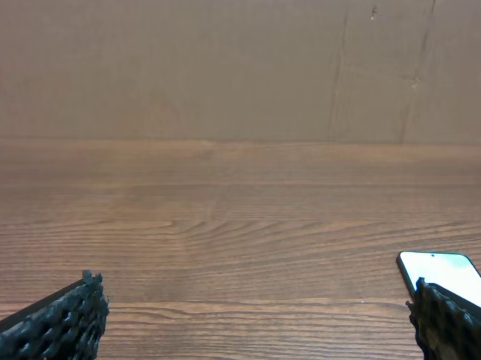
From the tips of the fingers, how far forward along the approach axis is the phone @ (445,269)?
7.3 inches
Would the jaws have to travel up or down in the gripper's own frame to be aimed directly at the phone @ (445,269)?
down
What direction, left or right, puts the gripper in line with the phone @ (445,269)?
right
